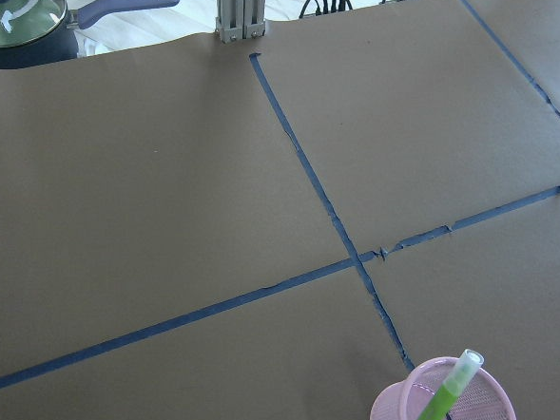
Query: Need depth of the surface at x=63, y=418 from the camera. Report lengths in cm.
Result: 38.9cm
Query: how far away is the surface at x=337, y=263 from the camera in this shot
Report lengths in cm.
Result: 49.1cm
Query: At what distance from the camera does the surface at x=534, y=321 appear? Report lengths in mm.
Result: 477mm
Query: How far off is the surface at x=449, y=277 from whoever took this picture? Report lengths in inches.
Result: 19.5in
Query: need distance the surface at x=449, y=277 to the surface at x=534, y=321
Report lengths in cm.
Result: 10.0cm
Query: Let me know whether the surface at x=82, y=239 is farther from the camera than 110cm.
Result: no
